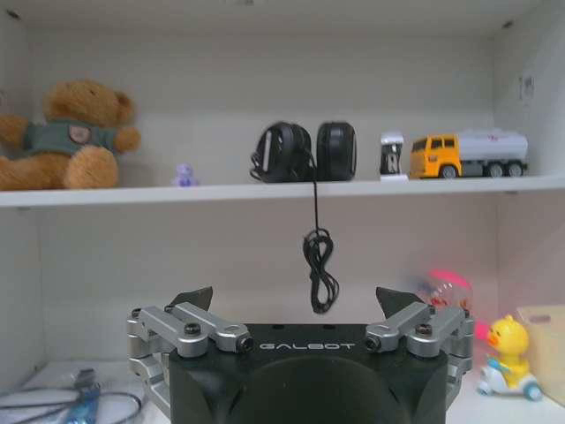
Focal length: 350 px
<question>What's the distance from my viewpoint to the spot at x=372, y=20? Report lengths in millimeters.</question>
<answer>~664 millimeters</answer>
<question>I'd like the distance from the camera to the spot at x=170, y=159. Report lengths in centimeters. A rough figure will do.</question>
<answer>~70 centimeters</answer>
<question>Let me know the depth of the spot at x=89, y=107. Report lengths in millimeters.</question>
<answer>~583 millimeters</answer>
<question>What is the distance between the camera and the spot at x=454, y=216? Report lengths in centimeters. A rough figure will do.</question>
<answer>~74 centimeters</answer>
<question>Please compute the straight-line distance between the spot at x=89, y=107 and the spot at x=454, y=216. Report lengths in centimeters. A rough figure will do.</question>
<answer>~74 centimeters</answer>
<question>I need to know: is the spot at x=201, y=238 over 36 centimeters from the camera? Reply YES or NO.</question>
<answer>YES</answer>
